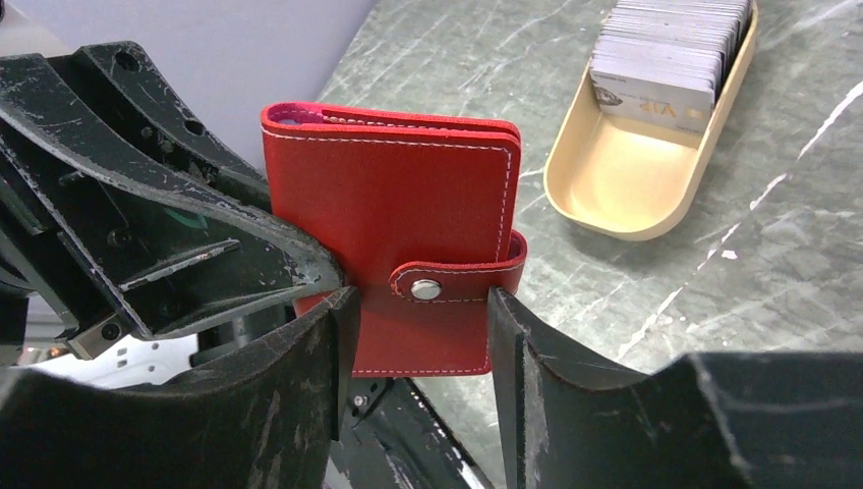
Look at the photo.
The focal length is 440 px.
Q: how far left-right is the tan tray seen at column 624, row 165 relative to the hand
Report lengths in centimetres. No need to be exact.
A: 15 cm right
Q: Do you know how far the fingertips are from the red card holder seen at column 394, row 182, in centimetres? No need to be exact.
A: about 4 cm
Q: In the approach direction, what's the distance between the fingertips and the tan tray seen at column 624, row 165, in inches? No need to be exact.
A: about 8 in
